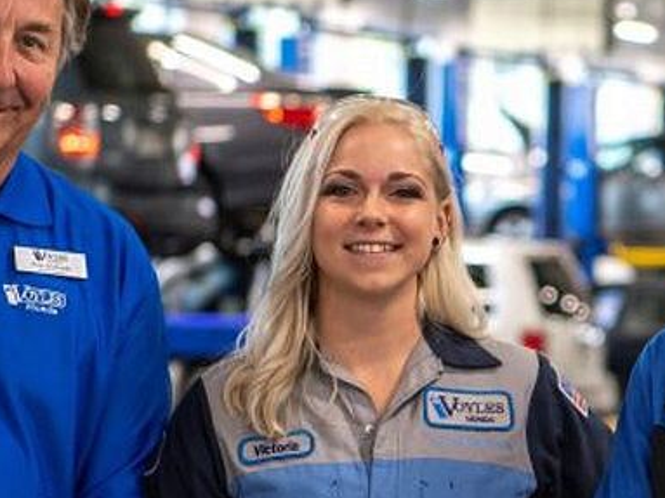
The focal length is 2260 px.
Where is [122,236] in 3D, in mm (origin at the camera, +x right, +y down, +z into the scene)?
(-268, -16, 2921)

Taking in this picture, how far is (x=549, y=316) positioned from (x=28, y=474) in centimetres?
1083

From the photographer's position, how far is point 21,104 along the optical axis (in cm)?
274

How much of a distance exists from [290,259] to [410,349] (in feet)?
0.66

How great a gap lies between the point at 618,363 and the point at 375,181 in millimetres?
11947

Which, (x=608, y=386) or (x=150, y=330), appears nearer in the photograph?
(x=150, y=330)

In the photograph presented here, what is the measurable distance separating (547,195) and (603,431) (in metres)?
22.3

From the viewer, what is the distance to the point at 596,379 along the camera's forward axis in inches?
557

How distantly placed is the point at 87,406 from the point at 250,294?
8.20 metres

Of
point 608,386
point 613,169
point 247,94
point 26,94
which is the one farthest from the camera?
point 613,169

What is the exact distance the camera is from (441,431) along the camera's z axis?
9.52ft

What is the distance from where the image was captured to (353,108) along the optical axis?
2.94 meters

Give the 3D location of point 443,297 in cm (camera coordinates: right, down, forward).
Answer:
(15, 6, 301)

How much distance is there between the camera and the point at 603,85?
28.6 m

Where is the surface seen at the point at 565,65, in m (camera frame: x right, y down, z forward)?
(2.60, -2.07, 25.18)

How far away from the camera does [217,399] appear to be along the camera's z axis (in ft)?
9.62

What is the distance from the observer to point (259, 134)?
31.3 ft

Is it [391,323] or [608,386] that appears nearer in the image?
[391,323]

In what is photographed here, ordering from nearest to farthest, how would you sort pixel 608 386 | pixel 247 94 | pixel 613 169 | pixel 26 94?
pixel 26 94 → pixel 247 94 → pixel 608 386 → pixel 613 169

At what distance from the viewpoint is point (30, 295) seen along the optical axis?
2.78m

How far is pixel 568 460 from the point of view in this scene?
299 cm

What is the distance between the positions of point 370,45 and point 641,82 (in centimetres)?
686

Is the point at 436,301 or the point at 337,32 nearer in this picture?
the point at 436,301
